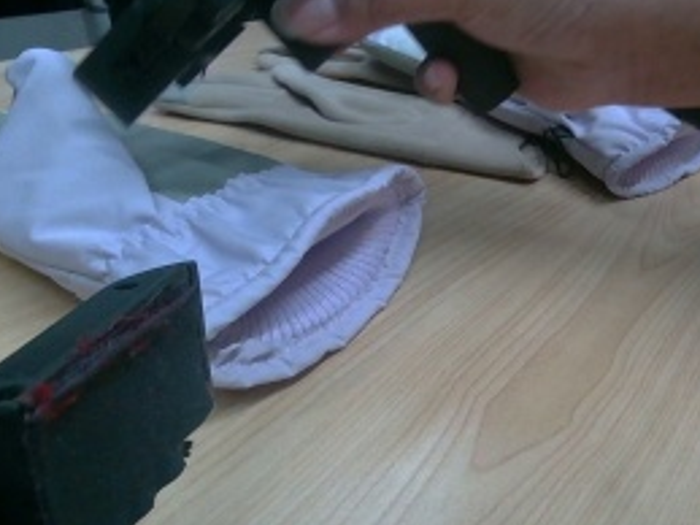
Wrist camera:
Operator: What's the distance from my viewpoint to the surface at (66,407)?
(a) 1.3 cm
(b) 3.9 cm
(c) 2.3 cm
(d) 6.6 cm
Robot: (d) 6.6 cm
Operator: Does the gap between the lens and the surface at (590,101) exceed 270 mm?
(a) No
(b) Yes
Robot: (a) No
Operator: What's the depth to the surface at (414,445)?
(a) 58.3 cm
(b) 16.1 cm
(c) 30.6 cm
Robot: (b) 16.1 cm
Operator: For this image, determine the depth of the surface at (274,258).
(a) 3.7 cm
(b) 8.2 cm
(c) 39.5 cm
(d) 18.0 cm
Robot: (d) 18.0 cm
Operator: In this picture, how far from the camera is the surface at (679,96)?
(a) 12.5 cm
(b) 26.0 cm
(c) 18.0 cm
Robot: (c) 18.0 cm
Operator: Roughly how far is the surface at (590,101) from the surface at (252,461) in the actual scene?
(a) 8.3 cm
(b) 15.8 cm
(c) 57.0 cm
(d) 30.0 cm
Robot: (b) 15.8 cm
